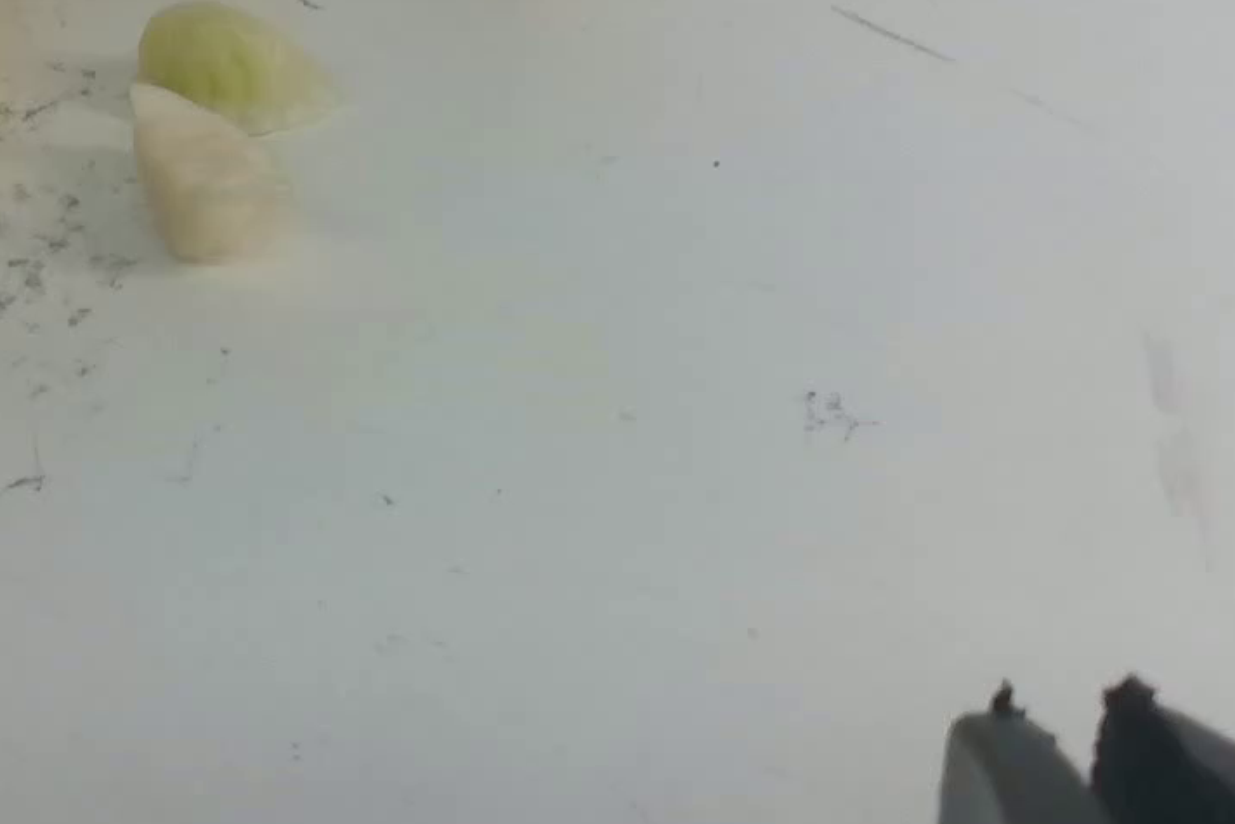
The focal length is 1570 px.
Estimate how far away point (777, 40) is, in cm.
43.2
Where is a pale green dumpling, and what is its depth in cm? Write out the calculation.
Position in the image: (217, 58)
Edges: (148, 23), (326, 112)
Size in pixels = √((326 − 148)² + (112 − 23)²) = 199 px
Physical size ≈ 5.2 cm
Depth = focal length × physical size / size in pixels = 1570 × 5.2 / 199 = 41.0 cm
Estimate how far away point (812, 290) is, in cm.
35.3
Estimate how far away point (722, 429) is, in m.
0.322
